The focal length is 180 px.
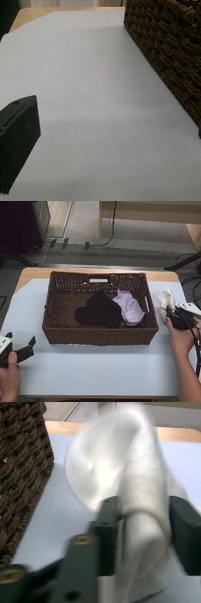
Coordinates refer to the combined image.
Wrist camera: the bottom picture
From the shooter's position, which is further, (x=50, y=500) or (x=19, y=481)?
(x=50, y=500)

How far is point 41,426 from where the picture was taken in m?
0.200

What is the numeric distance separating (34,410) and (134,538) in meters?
0.162

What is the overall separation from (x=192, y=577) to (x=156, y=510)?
8.0cm

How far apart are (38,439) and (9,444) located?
0.048m

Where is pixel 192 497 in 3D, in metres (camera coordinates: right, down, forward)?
(0.098, -0.006, 0.182)

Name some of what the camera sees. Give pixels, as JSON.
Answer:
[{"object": "white cloth", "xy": [128, 486]}]

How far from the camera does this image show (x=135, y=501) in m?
0.090

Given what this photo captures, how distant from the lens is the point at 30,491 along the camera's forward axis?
7.24 inches

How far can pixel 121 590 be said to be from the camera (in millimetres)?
91

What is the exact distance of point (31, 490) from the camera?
185 mm

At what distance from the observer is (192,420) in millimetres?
1723

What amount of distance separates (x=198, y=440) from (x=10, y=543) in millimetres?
306

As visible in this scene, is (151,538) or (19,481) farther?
(19,481)

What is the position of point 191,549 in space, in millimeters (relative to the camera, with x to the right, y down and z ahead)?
(37, 20, 70)

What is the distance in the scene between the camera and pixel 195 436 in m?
0.302

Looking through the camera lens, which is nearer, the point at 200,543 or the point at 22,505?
the point at 200,543

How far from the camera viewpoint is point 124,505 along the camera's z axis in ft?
0.304
